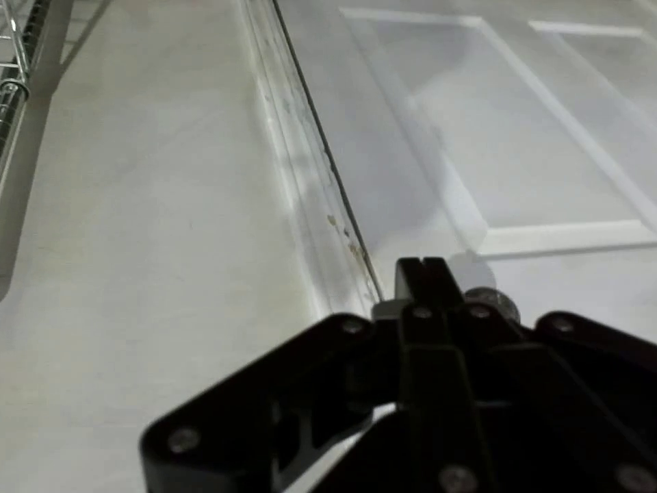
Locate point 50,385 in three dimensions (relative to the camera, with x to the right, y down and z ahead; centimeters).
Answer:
(-20.1, 10.0, 36.6)

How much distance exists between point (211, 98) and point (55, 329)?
31.9 cm

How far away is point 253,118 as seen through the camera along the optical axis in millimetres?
584

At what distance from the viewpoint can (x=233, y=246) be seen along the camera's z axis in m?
0.471

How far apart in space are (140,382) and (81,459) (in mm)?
62

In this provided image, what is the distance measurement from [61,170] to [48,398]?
0.228 m

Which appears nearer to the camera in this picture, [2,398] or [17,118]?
[2,398]

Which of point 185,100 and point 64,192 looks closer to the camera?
point 64,192

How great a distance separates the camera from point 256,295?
444 mm

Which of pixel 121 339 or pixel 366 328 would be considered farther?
pixel 121 339

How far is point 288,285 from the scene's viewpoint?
0.458 metres

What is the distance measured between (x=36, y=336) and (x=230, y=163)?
247 millimetres

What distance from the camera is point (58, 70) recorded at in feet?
1.859

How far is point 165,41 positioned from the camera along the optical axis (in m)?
0.641

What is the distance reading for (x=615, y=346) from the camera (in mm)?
111

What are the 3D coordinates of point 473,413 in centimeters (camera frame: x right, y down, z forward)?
(2.5, 2.9, 8.6)

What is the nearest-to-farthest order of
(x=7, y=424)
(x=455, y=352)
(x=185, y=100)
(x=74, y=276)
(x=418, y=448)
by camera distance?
(x=418, y=448) < (x=455, y=352) < (x=7, y=424) < (x=74, y=276) < (x=185, y=100)

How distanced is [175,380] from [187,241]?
0.439 feet

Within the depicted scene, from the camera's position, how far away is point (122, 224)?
0.462m

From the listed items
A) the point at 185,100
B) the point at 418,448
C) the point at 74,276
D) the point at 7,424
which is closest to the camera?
the point at 418,448

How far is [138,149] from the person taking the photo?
0.520m

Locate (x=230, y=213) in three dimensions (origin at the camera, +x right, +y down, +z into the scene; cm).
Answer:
(-9.6, -3.3, 49.5)

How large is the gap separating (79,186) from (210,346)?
20.9 cm
